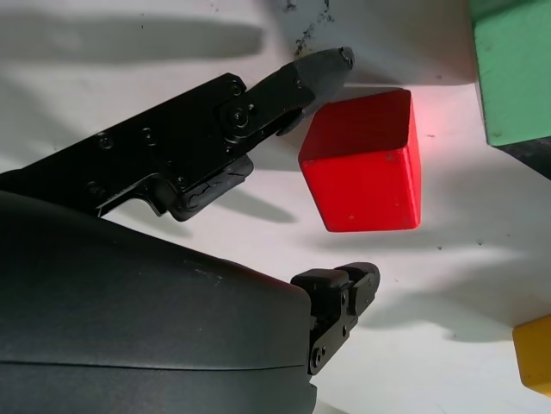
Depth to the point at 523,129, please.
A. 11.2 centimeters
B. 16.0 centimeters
A.
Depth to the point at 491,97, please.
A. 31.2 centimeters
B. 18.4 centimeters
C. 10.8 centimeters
C.
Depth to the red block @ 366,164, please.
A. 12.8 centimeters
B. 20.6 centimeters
A.
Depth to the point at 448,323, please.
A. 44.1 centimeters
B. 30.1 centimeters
B.
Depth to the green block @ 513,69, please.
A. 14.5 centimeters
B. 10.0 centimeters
B.
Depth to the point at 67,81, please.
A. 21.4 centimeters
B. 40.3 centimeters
A.
